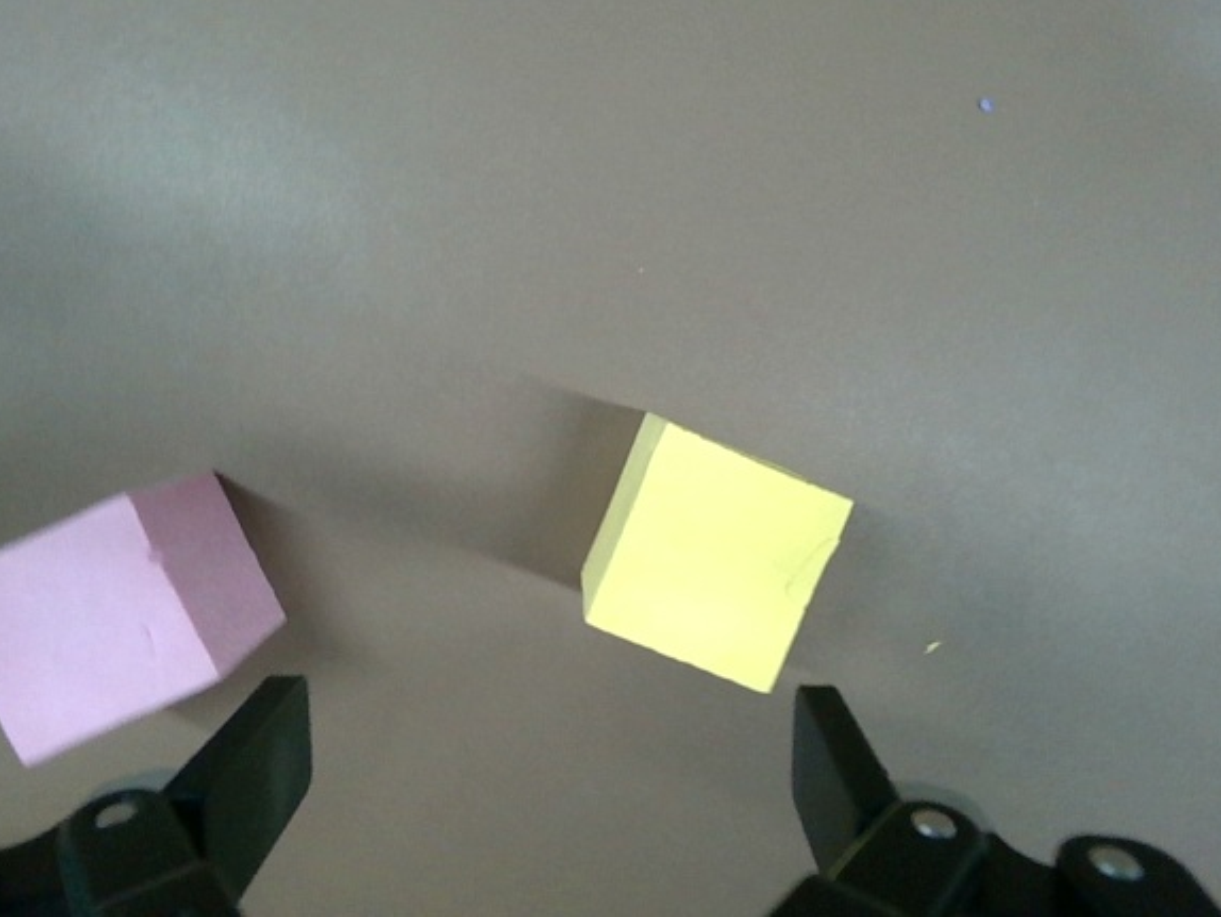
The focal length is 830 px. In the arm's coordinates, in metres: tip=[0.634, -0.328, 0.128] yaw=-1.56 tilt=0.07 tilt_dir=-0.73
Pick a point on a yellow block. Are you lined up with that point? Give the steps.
Yellow block: pixel (717, 554)
Going straight down, the gripper lands at: (559, 575)
Gap right in the picture ≈ 0.047 m
Gap up in the picture ≈ 0.018 m
Picture right, in the arm's axes = (cos(yaw), sin(yaw)) = (cos(-1.56), sin(-1.56)) = (0.011, -1.000)
Picture up, in the arm's axes = (-sin(yaw), cos(yaw)) = (1.000, 0.011)
Move = gap right * picture right + gap up * picture up = 0.047 * (0.011, -1.000) + 0.018 * (1.000, 0.011) = (0.019, -0.047) m
Target = tip + move = (0.634, -0.328) + (0.019, -0.047) = (0.653, -0.375) m
Length of the move = sqrt(0.019^2 + (-0.047)^2) = 0.051 m
Lined up (within 0.02 m)? 0.051 >= 0.02, so no
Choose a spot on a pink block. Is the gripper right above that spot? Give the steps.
Pink block: pixel (98, 611)
Going straight down, the gripper lands at: (559, 575)
Gap right in the picture ≈ -0.131 m
Gap up in the picture ≈ 0.006 m, after correcting for the viewing angle (in raw pixels, the point is below the landing spot)
Picture right, in the arm's axes = (cos(yaw), sin(yaw)) = (cos(-1.56), sin(-1.56)) = (0.011, -1.000)
Picture up, in the arm's axes = (-sin(yaw), cos(yaw)) = (1.000, 0.011)
Move = gap right * picture right + gap up * picture up = -0.131 * (0.011, -1.000) + 0.006 * (1.000, 0.011) = (0.005, 0.131) m
Target = tip + move = (0.634, -0.328) + (0.005, 0.131) = (0.639, -0.197) m
Length of the move = sqrt(0.005^2 + 0.131^2) = 0.131 m
Lined up (within 0.02 m)? 0.131 >= 0.02, so no
